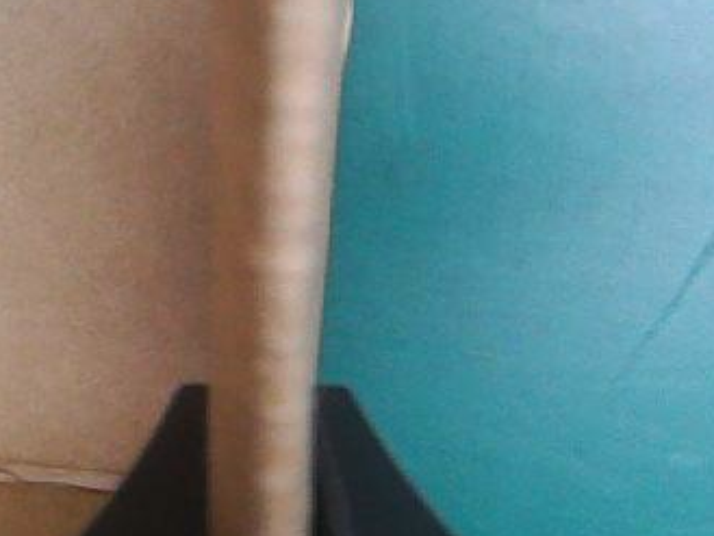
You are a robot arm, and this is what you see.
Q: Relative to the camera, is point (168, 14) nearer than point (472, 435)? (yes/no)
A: yes
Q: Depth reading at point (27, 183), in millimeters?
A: 158
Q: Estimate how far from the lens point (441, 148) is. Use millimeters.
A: 162
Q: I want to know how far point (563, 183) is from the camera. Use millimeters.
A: 163
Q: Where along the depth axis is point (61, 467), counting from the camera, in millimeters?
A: 175
